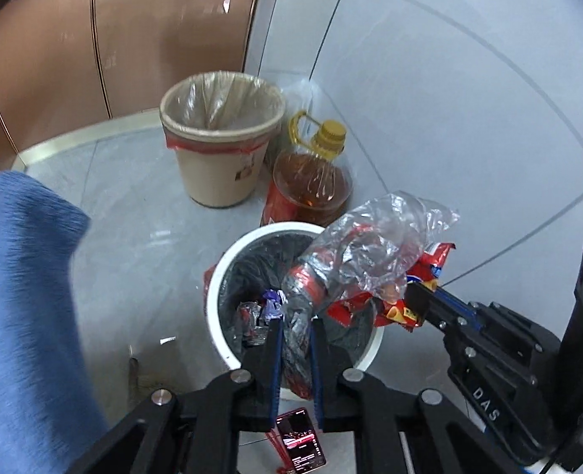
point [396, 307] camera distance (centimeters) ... 16.0
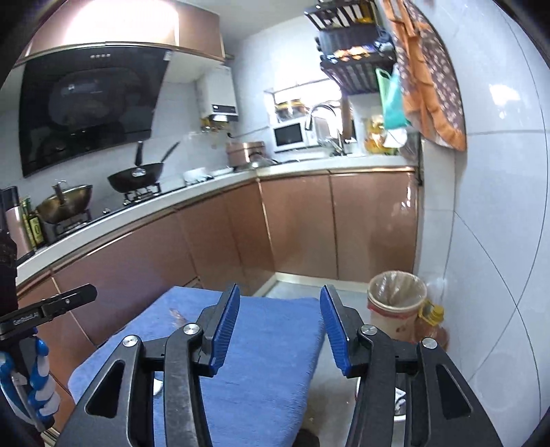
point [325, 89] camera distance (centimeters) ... 140.3
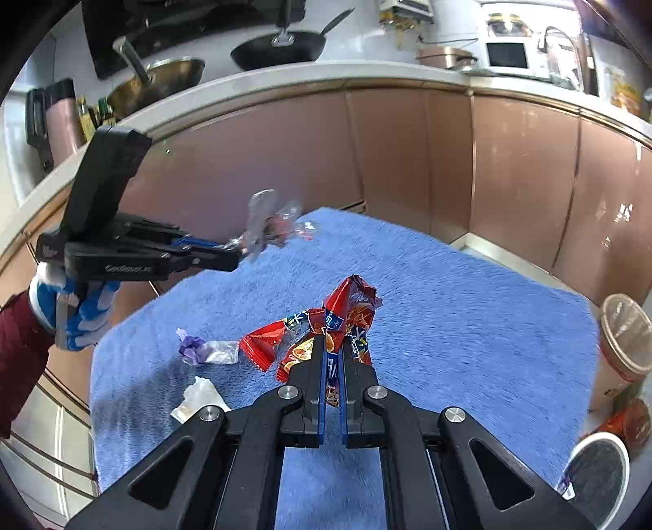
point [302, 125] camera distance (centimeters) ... 47.6
